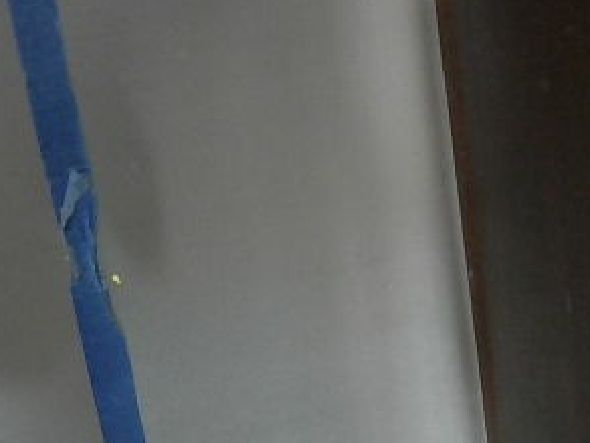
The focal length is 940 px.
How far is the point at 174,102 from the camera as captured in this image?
0.784ft

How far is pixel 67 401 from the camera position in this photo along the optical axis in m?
0.239

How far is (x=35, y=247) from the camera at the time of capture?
23.4cm

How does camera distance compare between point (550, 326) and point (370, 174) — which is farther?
point (370, 174)

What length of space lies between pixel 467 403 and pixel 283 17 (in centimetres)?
12.1

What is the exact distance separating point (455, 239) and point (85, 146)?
102 millimetres

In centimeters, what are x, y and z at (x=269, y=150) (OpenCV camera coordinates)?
(-0.6, -1.8, 24.6)

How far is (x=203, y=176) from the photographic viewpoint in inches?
9.55

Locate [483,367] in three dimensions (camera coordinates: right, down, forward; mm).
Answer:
(54, 42, 266)

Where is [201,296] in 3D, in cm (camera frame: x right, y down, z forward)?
(-2.4, 1.9, 24.5)

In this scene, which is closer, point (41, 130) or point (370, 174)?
point (41, 130)

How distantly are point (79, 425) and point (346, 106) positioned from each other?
106 millimetres

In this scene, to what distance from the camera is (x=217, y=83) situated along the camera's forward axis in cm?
24.1

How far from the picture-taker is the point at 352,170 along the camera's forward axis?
0.253 m

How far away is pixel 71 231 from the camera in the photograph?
23.6 cm

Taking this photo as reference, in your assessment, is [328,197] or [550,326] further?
[328,197]

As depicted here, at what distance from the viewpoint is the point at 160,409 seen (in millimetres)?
246

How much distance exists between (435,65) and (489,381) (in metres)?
0.091

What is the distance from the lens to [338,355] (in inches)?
10.11

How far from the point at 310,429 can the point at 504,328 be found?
0.060 metres

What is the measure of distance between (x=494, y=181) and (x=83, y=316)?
10.8cm
